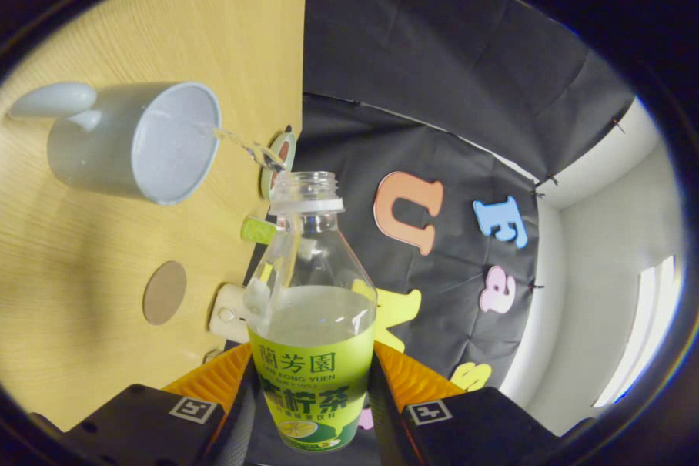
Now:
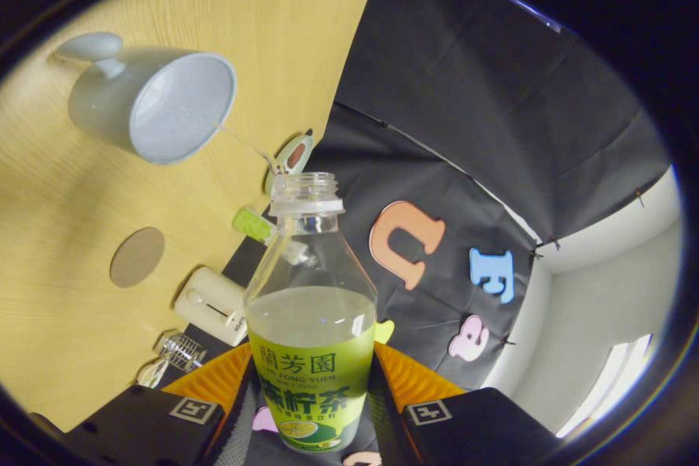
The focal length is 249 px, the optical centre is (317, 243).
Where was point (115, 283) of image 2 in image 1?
[151, 322]
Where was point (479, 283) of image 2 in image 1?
[490, 234]
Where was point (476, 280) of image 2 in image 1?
[487, 231]
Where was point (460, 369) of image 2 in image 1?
[497, 323]
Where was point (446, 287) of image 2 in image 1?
[460, 244]
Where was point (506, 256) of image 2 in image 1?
[510, 201]
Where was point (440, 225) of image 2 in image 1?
[438, 186]
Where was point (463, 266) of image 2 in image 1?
[471, 220]
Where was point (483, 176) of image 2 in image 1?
[464, 131]
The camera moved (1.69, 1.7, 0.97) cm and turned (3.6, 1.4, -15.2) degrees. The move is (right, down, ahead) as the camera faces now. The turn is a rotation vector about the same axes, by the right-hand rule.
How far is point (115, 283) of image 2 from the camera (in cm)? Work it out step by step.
Match in image 1: (151, 322)
Lens distortion: too large to triangulate
Depth by eye ≈ 27.5 cm
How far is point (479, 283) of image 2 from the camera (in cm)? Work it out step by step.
Match in image 1: (490, 234)
Lens distortion: too large to triangulate
Depth by eye ≈ 89.2 cm
